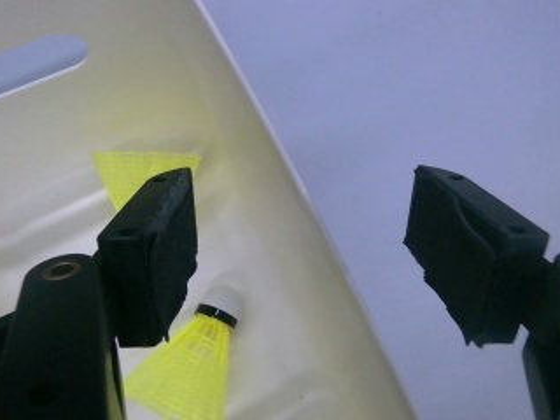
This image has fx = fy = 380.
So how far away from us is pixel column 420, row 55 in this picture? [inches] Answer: 12.0 inches
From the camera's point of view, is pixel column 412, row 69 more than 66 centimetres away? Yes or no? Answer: no
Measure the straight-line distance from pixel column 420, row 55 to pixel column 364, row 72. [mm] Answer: 50 millimetres
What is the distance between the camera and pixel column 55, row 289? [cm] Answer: 6.6 centimetres
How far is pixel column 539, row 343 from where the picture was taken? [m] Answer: 0.072 metres
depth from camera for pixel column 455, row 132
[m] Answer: 0.295 metres
